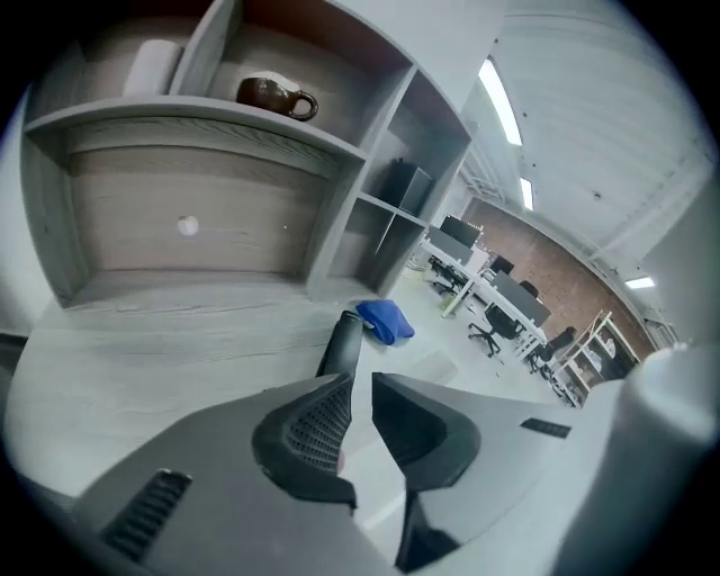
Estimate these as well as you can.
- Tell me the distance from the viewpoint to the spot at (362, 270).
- I'd say 0.622 m.
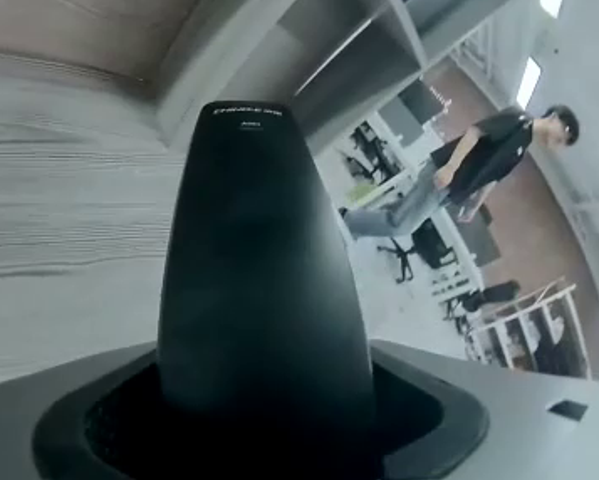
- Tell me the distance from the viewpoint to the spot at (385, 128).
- I'd say 2.234 m.
